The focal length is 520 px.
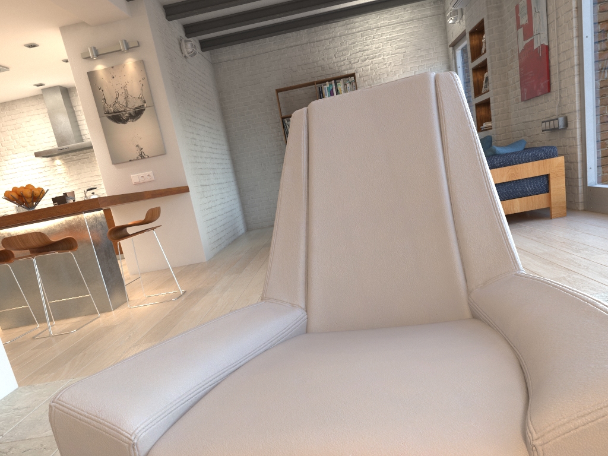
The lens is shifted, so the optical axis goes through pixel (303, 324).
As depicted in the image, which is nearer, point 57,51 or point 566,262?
point 566,262

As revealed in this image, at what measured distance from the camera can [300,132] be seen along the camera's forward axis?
1416 mm

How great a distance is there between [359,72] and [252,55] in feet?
5.97

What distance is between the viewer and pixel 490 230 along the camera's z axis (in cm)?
121

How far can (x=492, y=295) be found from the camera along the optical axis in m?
1.14

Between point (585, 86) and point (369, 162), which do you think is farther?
point (585, 86)

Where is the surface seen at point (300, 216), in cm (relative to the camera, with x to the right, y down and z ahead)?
(-1, -29, 139)

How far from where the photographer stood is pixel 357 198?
4.40 feet

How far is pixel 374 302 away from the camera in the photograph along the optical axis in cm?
134

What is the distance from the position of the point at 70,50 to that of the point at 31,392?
15.5 ft

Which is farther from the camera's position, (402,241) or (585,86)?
(585,86)

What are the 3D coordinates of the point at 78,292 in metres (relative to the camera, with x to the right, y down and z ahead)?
(-1.90, -0.27, 4.37)

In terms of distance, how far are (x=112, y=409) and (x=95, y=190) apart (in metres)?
8.96

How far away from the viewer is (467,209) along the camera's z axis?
1.23 meters

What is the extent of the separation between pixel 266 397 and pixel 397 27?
9.16 metres

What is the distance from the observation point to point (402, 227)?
4.26ft

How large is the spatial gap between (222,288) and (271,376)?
3478 mm

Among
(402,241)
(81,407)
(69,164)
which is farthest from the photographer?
(69,164)

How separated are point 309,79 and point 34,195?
596 cm

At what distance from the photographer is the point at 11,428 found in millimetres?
2250

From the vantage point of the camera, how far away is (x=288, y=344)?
129 cm

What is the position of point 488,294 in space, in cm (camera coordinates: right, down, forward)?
(41, -7, 116)

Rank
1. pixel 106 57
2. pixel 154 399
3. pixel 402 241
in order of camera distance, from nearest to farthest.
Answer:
pixel 154 399 < pixel 402 241 < pixel 106 57
